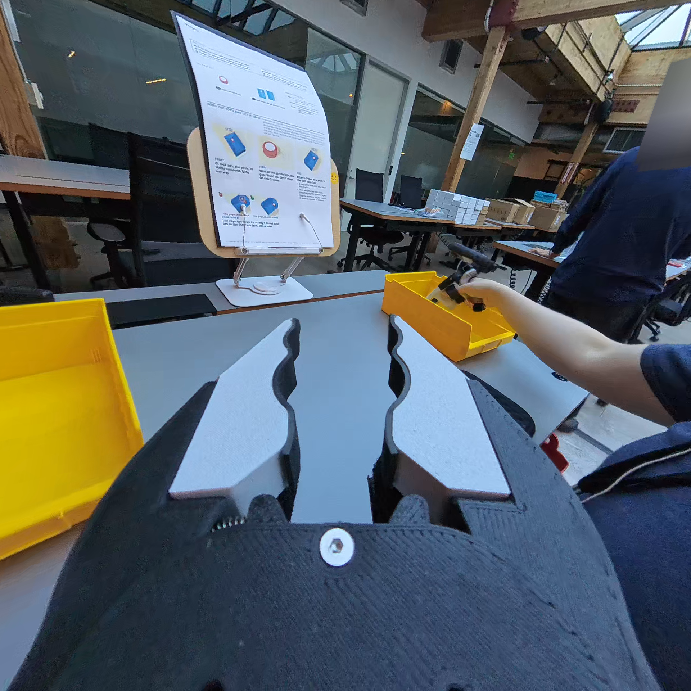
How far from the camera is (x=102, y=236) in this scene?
120.1 cm

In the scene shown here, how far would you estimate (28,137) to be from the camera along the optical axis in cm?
181.5

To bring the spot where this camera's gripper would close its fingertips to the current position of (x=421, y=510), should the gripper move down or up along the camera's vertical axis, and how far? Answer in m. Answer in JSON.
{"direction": "down", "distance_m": 0.048}

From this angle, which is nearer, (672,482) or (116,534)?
(116,534)

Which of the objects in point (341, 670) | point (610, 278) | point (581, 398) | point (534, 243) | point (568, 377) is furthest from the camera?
point (534, 243)

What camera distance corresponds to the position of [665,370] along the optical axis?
1.314 feet

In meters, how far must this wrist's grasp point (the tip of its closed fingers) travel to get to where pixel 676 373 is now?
0.51

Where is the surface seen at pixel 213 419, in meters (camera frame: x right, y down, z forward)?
(-0.036, 0.020, 0.080)

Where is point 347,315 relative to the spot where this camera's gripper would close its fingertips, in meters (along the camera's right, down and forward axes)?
(0.005, -0.063, 0.603)

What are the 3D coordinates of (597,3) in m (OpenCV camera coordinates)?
(2.605, -3.540, 3.000)

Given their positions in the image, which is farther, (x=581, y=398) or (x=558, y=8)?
(x=558, y=8)

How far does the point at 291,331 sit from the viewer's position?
0.398 ft

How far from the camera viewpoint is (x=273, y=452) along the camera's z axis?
71 millimetres

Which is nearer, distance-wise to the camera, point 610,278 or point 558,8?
point 610,278

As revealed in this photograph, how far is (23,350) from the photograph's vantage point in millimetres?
391

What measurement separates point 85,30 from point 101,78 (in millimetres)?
318

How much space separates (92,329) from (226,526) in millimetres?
510

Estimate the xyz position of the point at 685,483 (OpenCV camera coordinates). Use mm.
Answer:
(344, 140, 293)

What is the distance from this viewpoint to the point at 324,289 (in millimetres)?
872

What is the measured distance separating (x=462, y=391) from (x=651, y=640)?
0.36 metres

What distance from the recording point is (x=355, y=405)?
481 mm

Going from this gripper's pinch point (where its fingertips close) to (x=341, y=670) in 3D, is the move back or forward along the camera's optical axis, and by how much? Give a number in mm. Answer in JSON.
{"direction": "back", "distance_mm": 115}

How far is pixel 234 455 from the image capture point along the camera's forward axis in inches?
2.76

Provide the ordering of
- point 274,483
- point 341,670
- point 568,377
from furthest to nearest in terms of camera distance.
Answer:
point 568,377 > point 274,483 > point 341,670

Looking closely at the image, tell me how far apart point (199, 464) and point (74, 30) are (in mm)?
4383

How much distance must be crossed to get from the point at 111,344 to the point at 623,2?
17.040 ft

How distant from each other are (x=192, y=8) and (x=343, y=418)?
4530mm
